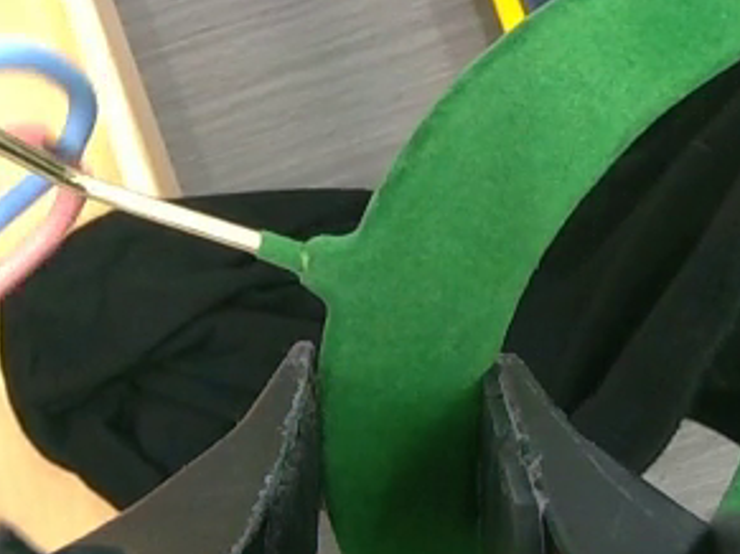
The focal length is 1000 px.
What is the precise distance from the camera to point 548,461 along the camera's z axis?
0.321 ft

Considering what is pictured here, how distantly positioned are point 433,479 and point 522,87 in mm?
53

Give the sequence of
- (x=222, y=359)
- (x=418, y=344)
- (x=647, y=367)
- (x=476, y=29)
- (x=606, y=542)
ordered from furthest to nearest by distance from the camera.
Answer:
(x=476, y=29)
(x=222, y=359)
(x=647, y=367)
(x=418, y=344)
(x=606, y=542)

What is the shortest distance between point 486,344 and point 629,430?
0.149ft

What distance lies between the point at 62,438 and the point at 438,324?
0.398m

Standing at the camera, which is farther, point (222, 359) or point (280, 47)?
point (280, 47)

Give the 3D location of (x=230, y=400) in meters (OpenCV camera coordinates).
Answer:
(-0.062, 0.055, 0.452)

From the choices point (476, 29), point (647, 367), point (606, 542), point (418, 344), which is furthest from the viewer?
point (476, 29)

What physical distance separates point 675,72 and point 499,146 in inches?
0.90

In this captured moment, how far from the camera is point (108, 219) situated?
50.4 centimetres

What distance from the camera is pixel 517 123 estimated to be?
0.119 meters

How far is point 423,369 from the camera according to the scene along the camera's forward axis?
0.424ft

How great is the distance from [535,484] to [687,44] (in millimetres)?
57

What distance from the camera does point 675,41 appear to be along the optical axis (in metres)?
0.116

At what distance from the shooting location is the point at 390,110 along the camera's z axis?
544 millimetres

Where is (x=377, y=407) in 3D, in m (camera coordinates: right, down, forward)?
(0.001, 0.017, 0.131)

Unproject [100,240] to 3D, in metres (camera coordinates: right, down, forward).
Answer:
(-0.133, -0.019, 0.504)

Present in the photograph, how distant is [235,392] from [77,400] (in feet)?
0.284

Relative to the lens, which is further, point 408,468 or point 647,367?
point 647,367

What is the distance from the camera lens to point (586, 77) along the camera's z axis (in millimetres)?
117

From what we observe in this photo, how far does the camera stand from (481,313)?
12.7 centimetres

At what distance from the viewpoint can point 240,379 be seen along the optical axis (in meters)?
0.450

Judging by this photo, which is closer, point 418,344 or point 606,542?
point 606,542
